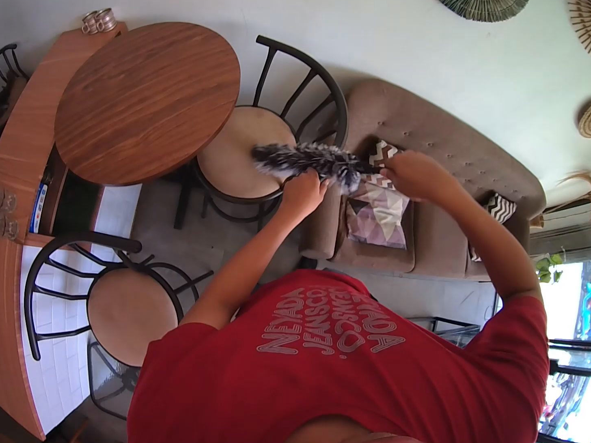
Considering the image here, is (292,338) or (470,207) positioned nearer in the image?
(292,338)

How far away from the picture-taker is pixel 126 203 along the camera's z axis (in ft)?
3.738

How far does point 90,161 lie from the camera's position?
1.508 feet

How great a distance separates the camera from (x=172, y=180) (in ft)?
4.501

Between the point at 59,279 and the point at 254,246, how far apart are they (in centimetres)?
85.1

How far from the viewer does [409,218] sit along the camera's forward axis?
51.51 inches

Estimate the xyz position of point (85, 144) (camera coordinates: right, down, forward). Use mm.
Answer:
(-546, -202, 458)

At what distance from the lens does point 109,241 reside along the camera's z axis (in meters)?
0.480

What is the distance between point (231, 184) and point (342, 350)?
0.676 meters

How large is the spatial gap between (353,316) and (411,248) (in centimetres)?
108.4

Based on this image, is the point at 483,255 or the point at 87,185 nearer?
the point at 483,255

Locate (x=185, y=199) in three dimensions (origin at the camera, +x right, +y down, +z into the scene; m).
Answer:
(-0.662, -0.134, 1.397)

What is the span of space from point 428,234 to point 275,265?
980mm

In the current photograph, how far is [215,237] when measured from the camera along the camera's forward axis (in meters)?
1.431

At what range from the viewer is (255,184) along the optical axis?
31.61 inches

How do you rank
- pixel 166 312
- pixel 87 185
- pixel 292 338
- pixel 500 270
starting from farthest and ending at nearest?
pixel 87 185 > pixel 166 312 > pixel 500 270 > pixel 292 338

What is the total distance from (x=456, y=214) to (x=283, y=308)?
0.303 m

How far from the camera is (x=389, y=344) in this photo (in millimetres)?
237

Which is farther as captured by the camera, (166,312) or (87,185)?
(87,185)

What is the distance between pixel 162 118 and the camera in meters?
0.520

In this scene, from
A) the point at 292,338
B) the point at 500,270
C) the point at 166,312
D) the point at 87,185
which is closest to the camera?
the point at 292,338

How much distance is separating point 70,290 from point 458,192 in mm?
1283

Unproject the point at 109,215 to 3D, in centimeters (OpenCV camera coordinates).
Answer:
(-89.0, -2.4, 96.2)
